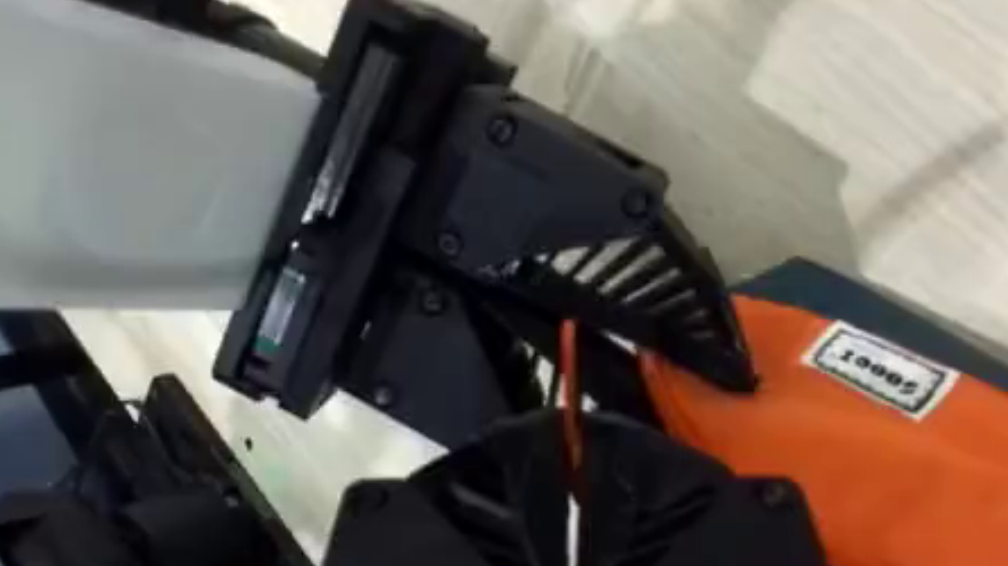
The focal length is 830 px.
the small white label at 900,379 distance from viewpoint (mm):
224
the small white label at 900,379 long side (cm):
4
